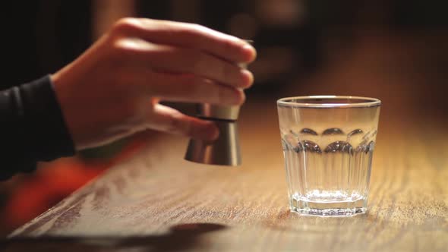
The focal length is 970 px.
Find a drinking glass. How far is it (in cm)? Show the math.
Position in the image: (329, 152)
Edge pixels: (329, 96), (329, 215)
Apparent size = 215 - 96 = 119 px
Physical size ~ 9.2 cm
Distance = focal length * physical size / apparent size = 970 * 9.2 / 119 = 75.0 cm
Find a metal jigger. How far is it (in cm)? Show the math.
Position in the image: (225, 140)
Edge pixels: (209, 164), (247, 41)
Apparent size = sqrt((247 - 209)**2 + (164 - 41)**2) = 129 px
Physical size ~ 9.9 cm
Distance = focal length * physical size / apparent size = 970 * 9.9 / 129 = 74.4 cm
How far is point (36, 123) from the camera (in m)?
0.729
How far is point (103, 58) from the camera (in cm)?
69.9
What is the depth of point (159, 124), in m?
0.730
